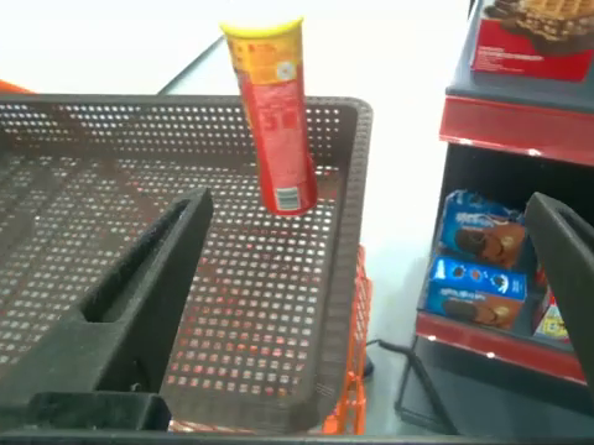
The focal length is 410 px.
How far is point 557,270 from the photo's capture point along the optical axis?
10.3 centimetres

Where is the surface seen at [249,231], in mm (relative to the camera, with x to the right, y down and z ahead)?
(-51, 10, 455)

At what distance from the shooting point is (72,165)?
56.4 cm

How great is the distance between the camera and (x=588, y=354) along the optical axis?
0.089 m

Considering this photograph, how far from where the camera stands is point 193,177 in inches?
20.46

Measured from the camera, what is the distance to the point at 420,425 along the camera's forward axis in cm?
96.7

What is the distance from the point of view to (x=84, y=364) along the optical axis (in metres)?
0.074

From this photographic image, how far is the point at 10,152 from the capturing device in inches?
23.29

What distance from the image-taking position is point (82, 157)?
1.875ft

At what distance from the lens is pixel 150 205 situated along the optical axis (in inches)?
19.59
